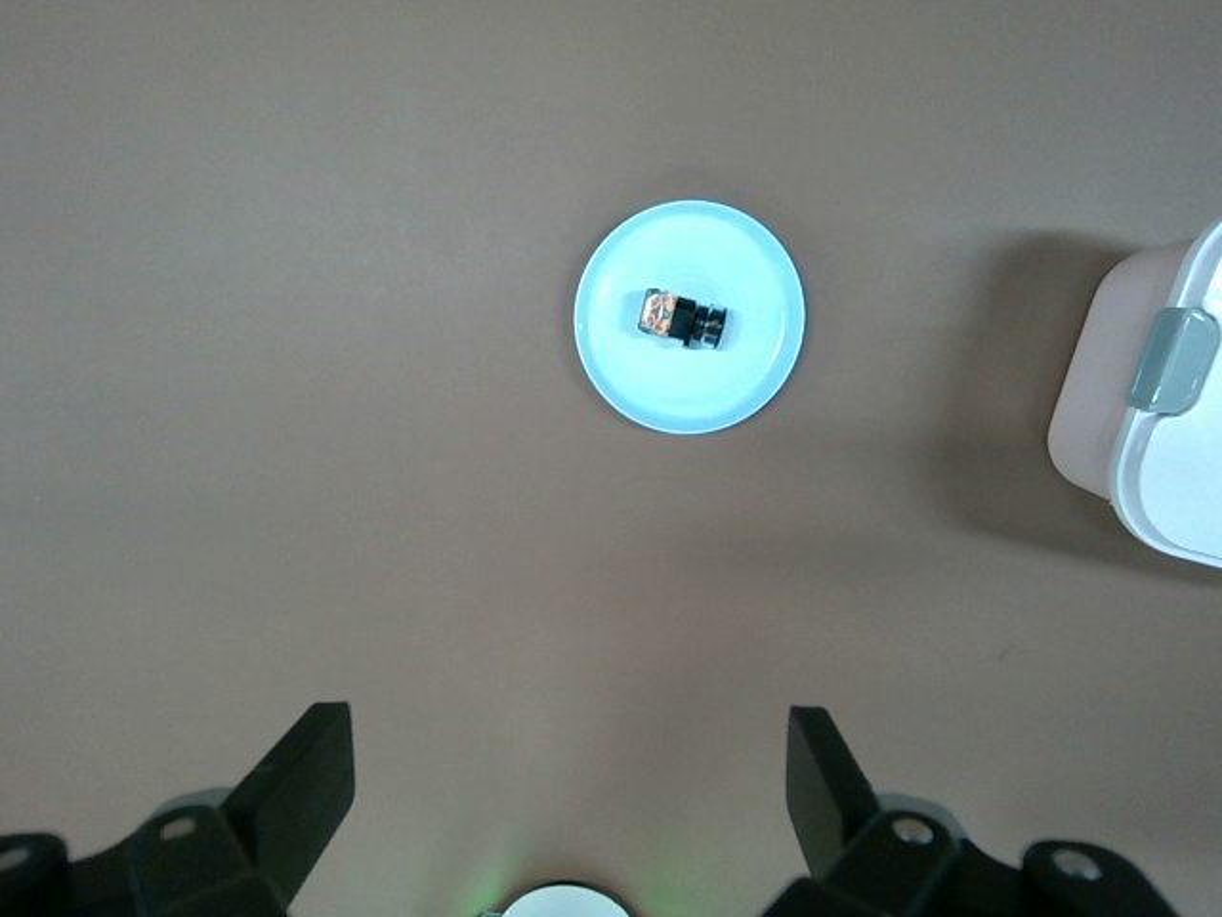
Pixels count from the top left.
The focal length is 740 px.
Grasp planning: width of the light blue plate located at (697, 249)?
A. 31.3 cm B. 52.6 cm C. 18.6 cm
C

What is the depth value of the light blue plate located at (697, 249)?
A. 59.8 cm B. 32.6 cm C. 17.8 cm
A

